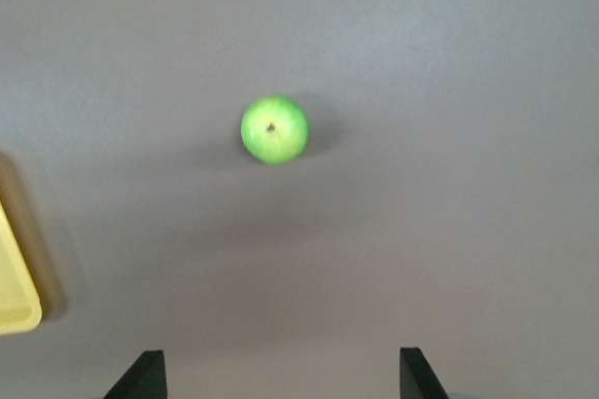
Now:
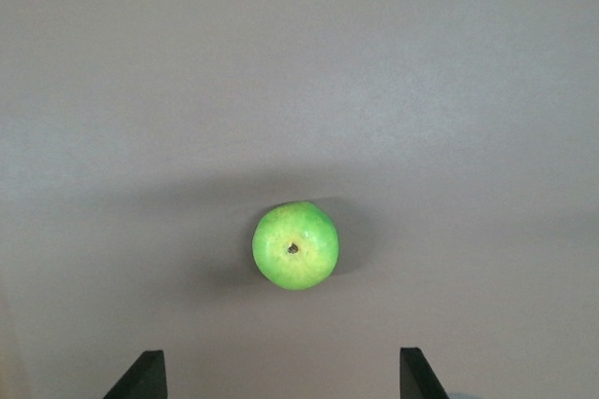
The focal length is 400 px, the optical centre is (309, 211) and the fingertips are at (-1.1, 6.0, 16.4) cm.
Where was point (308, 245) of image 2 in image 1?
[282, 124]
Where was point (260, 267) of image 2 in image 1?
[246, 144]
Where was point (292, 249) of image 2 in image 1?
[270, 128]
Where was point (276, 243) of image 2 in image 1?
[257, 124]
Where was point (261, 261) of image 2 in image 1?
[247, 139]
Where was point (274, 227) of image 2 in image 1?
[255, 112]
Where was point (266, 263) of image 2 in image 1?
[250, 141]
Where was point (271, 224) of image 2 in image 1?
[253, 110]
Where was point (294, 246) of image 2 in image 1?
[272, 125]
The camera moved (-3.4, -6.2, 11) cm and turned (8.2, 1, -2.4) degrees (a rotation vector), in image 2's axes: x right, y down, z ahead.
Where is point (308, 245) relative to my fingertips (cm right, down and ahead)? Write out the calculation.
Match in image 1: (282, 124)
Lens distortion: small
Corrected for the turn = (282, 124) rotated by (-8.2, -1, 2.4) degrees = (278, 181)
Disparity in y = 181 − 245 = -64 px
Pixels from centre = 181 − 211 = -30 px
Depth = (focal length × move down − pixels from centre × move ahead) / disparity = (400 × (-6.2) − (-30) × 11) / (-64) = (-2480 − (-330)) / (-64) = -2150 / (-64) = 33.6 cm
Right of the camera = (x − centre x) × depth / focal length = (308 − 309) × 33.6 / 400 = -0.1 cm
Down from the camera = (y − centre y) × depth / focal length = (245 − 211) × 33.6 / 400 = 2.9 cm
From the fingertips = (right, down, depth) − fingertips = (-0.1, 2.9, 33.6) − (-1.1, 6.0, 16.4) = (1.0, -3.1, 17.2) cm
Between the fingers? no
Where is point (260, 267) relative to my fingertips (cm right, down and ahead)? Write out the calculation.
Match in image 1: (246, 144)
Lens distortion: small
Corrected for the turn = (246, 144) rotated by (-8.2, -1, 2.4) degrees = (241, 199)
Disparity in y = 199 − 267 = -68 px
Pixels from centre = 199 − 211 = -12 px
Depth = (focal length × move down − pixels from centre × move ahead) / disparity = (400 × (-6.2) − (-12) × 11) / (-68) = (-2480 − (-132)) / (-68) = -2348 / (-68) = 34.5 cm
Right of the camera = (x − centre x) × depth / focal length = (260 − 309) × 34.5 / 400 = -4.2 cm
Down from the camera = (y − centre y) × depth / focal length = (267 − 211) × 34.5 / 400 = 4.8 cm
From the fingertips = (right, down, depth) − fingertips = (-4.2, 4.8, 34.5) − (-1.1, 6.0, 16.4) = (-3.1, -1.2, 18.1) cm
Between the fingers? no
